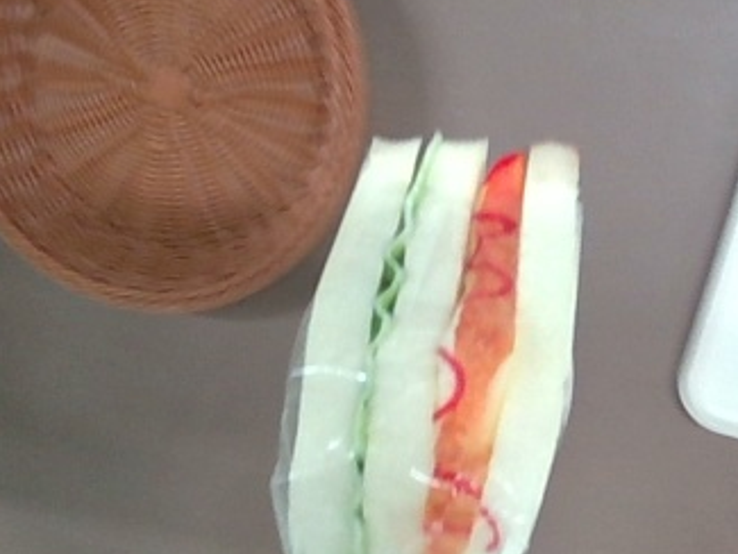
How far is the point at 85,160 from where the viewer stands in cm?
64.9

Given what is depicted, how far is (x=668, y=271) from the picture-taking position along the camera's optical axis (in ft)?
1.88

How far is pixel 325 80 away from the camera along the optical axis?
58.9 cm

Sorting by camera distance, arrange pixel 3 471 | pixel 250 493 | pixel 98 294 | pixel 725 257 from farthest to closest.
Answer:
1. pixel 3 471
2. pixel 250 493
3. pixel 98 294
4. pixel 725 257

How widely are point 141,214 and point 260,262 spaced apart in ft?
0.35

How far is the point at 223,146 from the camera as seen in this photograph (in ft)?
2.04

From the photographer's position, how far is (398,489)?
0.15 meters

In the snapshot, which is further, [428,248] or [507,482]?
[428,248]

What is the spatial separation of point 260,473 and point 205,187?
21.5 cm

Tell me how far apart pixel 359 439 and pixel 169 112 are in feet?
1.68

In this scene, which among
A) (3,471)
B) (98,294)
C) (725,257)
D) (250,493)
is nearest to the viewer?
(725,257)

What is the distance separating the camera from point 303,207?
599 mm

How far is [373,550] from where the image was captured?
0.463 feet

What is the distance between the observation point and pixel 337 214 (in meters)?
0.57

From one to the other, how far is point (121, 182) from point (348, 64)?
19.5 cm

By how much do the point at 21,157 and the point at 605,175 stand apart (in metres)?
0.40

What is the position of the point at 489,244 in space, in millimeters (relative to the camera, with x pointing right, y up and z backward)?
(25, 7, -181)

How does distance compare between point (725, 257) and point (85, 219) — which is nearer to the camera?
point (725, 257)

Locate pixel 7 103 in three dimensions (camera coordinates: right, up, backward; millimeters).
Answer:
(-243, 119, -646)

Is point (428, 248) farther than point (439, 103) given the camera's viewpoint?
No

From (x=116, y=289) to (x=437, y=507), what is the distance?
1.666ft

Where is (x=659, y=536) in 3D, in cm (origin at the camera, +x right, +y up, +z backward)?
(20.7, -18.6, -60.6)

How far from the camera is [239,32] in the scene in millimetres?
605
